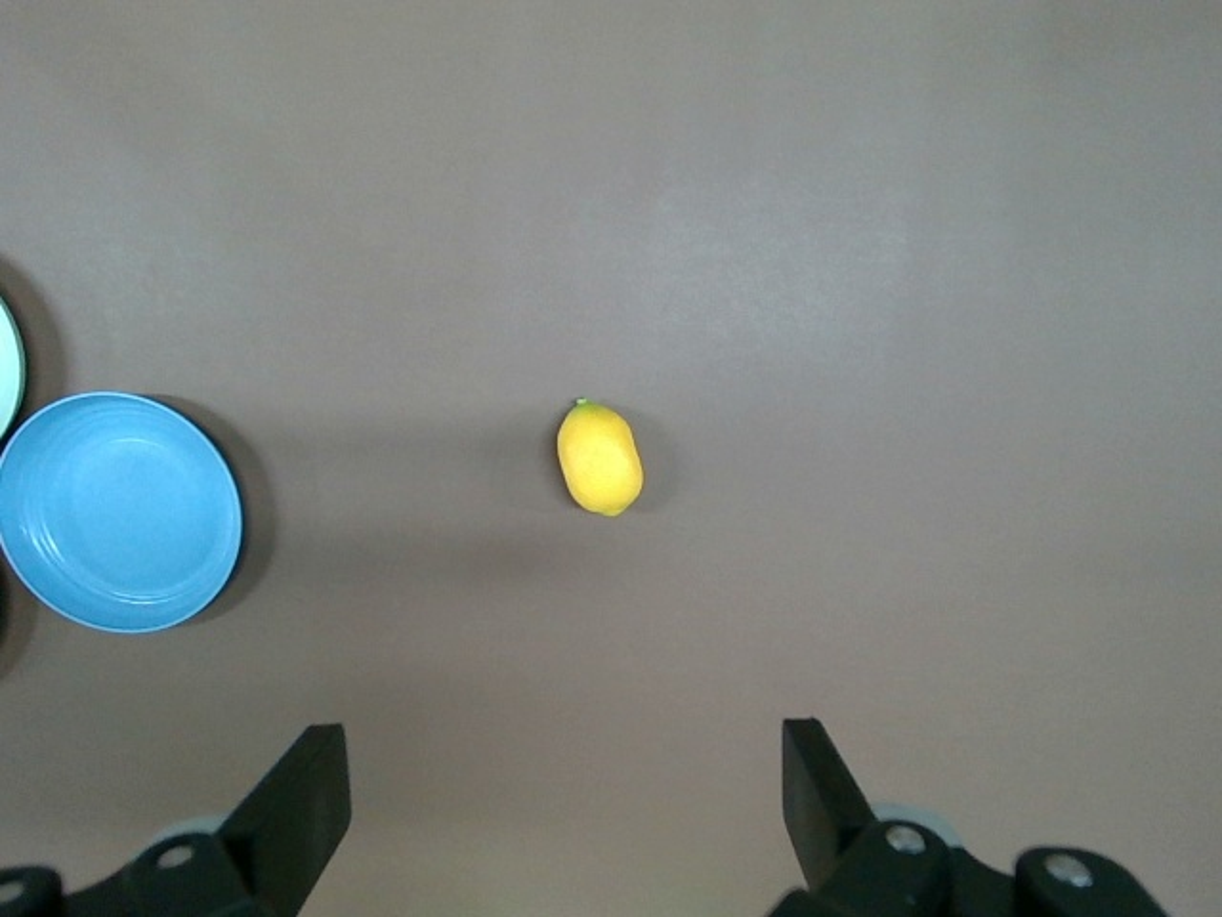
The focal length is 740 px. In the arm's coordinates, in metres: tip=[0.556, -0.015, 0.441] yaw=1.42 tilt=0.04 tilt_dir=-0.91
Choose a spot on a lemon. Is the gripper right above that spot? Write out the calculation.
Lemon: at (600, 463)
Where the gripper would land: (609, 466)
Error right in the picture ≈ -0.008 m
Error up in the picture ≈ 0.003 m
Picture right, in the arm's axes = (cos(yaw), sin(yaw)) = (cos(1.42), sin(1.42)) = (0.150, 0.989)
Picture up, in the arm's axes = (-sin(yaw), cos(yaw)) = (-0.989, 0.150)
Move = error right × picture right + error up × picture up = -0.008 × (0.150, 0.989) + 0.003 × (-0.989, 0.150) = (-0.004, -0.007) m
New position = tip + move = (0.556, -0.015) + (-0.004, -0.007) = (0.552, -0.022) m
Distance to move = √((-0.004)² + (-0.007)²) = 0.008 m
Lined up (within 0.02 m)? 0.008 < 0.02, so yes
